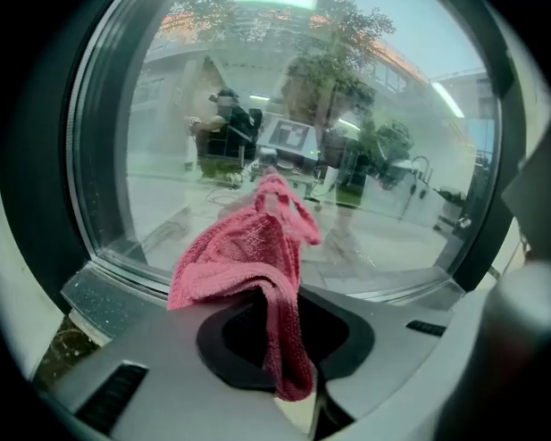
the surface at <229, 250> depth value:
10 cm
measured distance the pink terry cloth @ <247, 259> to the surface at <203, 300>:
4 cm
the pink terry cloth @ <247, 259> camera depth:
10 cm
nearest to cam (the surface at <203, 300>|the surface at <195, 253>):
The surface at <203, 300>
the surface at <324, 308> distance from lens:
6 cm
